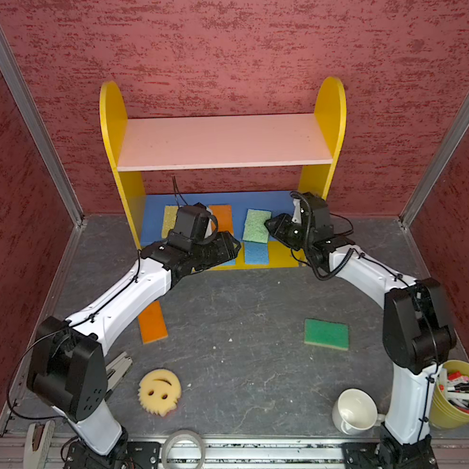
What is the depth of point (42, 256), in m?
1.054
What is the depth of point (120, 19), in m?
0.788
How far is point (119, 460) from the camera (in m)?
0.675
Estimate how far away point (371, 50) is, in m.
0.838
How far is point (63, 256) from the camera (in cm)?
118.1
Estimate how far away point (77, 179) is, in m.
1.157
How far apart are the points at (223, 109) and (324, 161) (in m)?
0.338
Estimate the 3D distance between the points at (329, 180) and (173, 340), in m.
0.581
